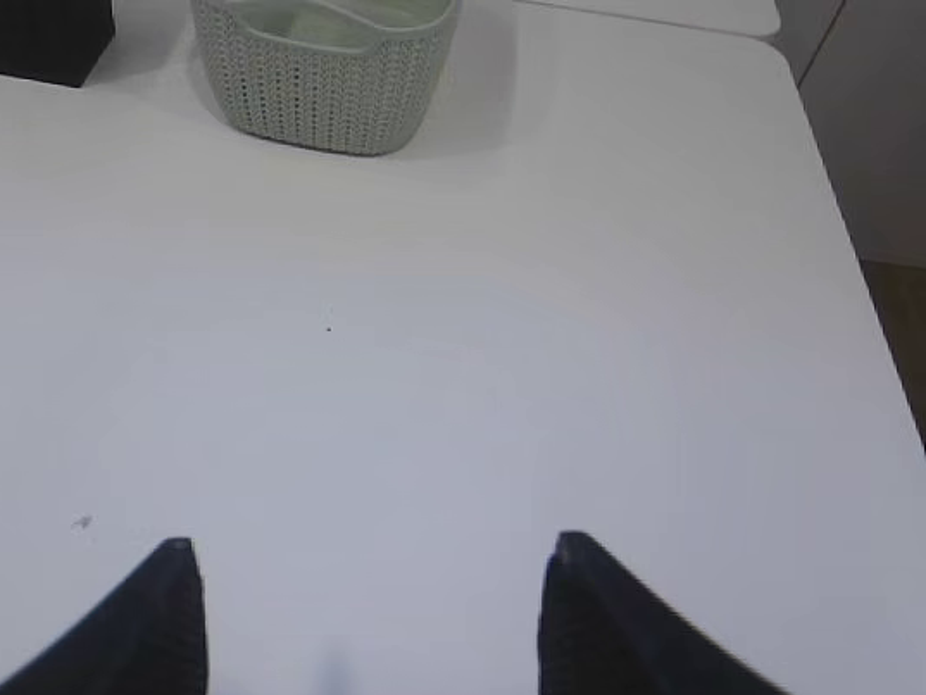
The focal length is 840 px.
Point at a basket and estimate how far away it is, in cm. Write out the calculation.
Pixel: (337, 76)
Opposite edges: (209, 77), (437, 77)
Apparent size = 437 - 209 = 228 px
Physical size ≈ 13.4 cm
Depth = focal length · physical size / apparent size = 840 · 13.4 / 228 = 49.4 cm
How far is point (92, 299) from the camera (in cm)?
43.1
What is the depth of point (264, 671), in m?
0.324
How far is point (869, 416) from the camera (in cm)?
43.0
